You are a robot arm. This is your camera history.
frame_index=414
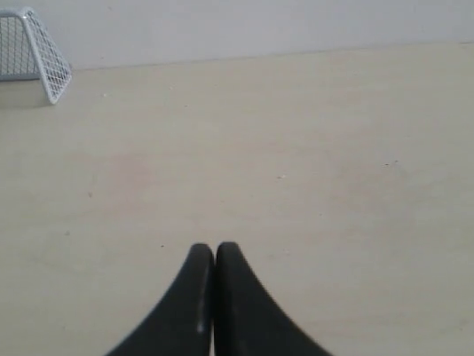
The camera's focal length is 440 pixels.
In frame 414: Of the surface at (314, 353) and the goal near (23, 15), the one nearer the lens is the surface at (314, 353).
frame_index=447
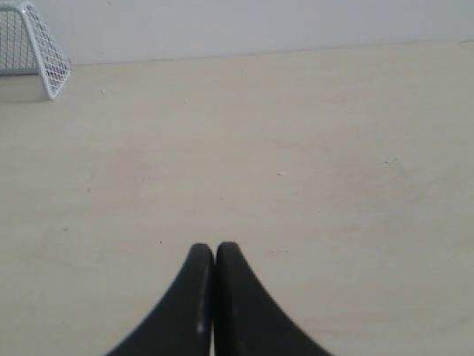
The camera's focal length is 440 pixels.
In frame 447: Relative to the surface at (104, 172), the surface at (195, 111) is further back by ninety millimetres.
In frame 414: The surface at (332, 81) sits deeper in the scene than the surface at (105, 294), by two hundred fifty-two millimetres.
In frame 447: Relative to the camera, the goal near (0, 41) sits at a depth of five hundred ninety-three millimetres.
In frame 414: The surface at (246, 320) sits eighty millimetres from the camera.
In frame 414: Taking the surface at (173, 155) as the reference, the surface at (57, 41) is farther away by one hundred sixty-five millimetres.
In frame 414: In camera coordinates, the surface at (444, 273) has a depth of three hundred thirty millimetres.
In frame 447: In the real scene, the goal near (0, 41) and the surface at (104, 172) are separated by three hundred nine millimetres, point to point.
